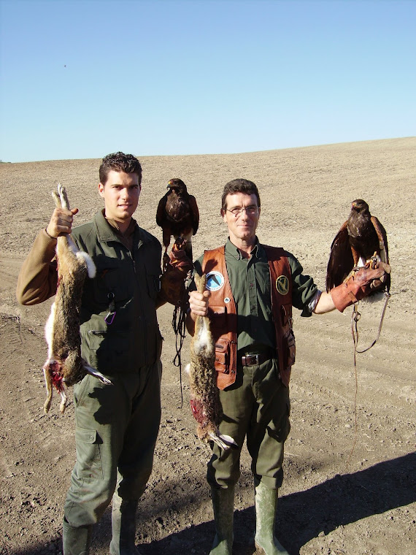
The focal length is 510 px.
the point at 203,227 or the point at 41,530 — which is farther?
the point at 203,227

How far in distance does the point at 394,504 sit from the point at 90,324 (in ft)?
8.62

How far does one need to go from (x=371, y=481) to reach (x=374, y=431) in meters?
0.78

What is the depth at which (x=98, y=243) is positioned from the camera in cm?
304

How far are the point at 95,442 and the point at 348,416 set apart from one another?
299 centimetres

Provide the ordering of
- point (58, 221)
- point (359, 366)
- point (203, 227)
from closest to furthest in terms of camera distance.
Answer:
point (58, 221)
point (359, 366)
point (203, 227)

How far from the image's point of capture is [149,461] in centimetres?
316

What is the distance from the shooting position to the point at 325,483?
13.4 ft

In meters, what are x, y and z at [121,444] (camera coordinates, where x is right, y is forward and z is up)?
(-0.51, 3.03, -0.98)

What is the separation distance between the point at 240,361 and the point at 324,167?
918 inches

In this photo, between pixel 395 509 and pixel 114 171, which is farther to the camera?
pixel 395 509

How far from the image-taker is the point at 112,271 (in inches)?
118

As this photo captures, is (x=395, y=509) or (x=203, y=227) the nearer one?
(x=395, y=509)

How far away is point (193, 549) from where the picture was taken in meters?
3.44

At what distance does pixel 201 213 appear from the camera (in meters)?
17.0

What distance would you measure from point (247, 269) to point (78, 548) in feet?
6.42

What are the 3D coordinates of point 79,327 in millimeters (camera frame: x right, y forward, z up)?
(-745, 2986, -291)

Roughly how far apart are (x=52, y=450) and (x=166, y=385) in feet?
5.42

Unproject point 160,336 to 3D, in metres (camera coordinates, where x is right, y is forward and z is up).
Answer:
(-0.30, 3.26, -0.37)

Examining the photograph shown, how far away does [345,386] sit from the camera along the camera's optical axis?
570cm

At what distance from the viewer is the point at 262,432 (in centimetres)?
327

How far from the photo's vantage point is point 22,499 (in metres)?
3.94

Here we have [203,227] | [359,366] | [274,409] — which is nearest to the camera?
[274,409]
